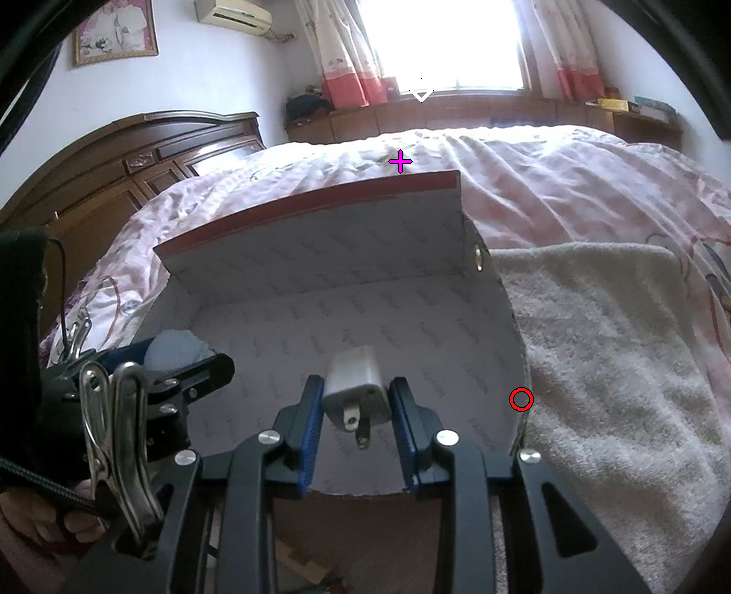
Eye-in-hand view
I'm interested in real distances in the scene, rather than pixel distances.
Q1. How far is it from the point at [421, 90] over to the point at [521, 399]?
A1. Around 2.833 m, point to point.

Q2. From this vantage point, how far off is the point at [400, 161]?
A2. About 0.387 m from the camera.

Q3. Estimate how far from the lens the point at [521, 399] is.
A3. About 0.090 m from the camera.

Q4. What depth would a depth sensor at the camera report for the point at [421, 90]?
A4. The point at [421, 90] sits about 1.928 m away.

